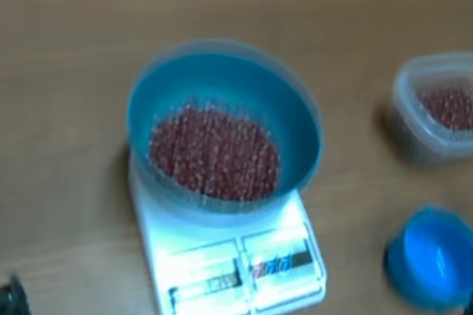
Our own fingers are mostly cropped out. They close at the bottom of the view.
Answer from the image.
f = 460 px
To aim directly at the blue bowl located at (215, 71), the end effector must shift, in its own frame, down.
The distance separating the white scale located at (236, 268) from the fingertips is 31 centimeters.
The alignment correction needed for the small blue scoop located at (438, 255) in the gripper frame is 19 centimeters right and 24 centimeters down.
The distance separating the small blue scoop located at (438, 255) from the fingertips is 43 centimeters.
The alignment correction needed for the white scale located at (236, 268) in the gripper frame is 2 centimeters left and 20 centimeters down.
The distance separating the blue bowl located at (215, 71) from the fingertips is 36 centimeters.
